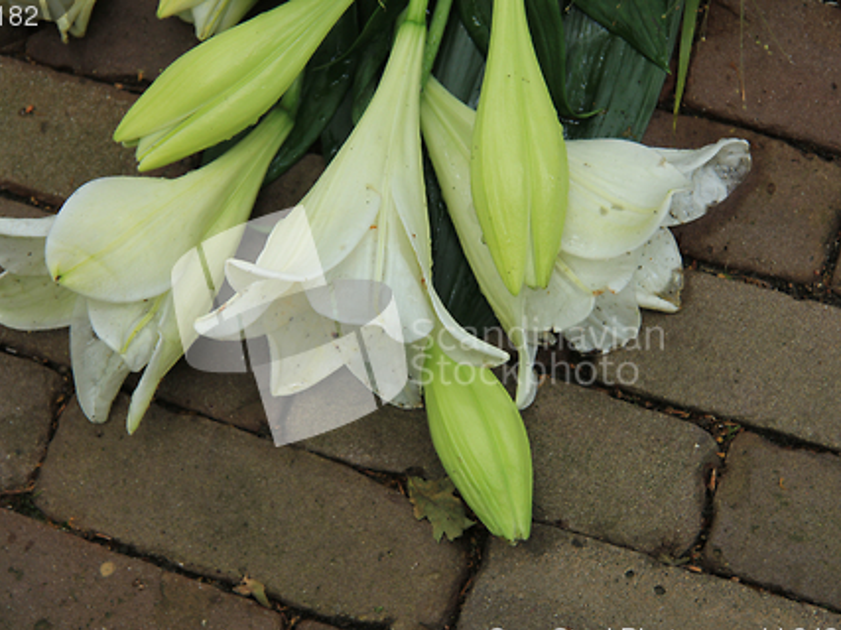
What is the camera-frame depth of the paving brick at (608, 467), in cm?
97.7
